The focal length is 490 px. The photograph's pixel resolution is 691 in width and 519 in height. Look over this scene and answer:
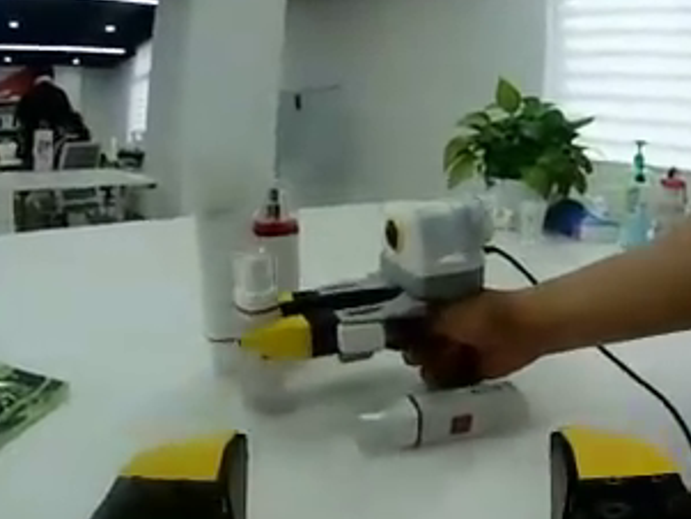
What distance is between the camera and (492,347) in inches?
13.39

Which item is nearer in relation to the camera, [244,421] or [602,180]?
[244,421]

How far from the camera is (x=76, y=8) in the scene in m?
4.55

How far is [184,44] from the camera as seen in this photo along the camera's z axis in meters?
2.60

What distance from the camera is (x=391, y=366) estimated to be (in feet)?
1.42

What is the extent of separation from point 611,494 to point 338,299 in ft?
1.01

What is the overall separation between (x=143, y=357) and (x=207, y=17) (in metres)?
2.73

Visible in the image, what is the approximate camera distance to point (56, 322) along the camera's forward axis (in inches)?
18.69

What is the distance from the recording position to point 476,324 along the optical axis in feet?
1.12

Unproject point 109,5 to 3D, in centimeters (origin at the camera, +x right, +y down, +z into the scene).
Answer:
(-282.6, -282.7, 459.7)

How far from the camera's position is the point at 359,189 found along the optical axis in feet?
11.56

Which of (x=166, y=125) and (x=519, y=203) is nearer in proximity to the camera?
(x=519, y=203)

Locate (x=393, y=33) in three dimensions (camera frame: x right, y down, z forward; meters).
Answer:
(0.320, -1.582, 3.144)

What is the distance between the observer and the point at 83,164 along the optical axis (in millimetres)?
3091

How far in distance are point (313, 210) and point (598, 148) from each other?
1.74 m

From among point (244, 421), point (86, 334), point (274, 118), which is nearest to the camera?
point (244, 421)

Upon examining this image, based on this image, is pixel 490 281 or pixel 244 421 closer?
pixel 244 421

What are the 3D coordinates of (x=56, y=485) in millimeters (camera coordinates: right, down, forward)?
(-178, 140, 235)

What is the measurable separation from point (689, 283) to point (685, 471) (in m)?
0.13

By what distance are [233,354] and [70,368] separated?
15.6 cm

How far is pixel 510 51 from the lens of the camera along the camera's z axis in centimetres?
252.9

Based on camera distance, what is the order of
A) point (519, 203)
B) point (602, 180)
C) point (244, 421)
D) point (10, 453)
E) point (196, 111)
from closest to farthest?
point (10, 453) → point (244, 421) → point (519, 203) → point (602, 180) → point (196, 111)

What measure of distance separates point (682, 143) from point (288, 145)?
3.05 metres
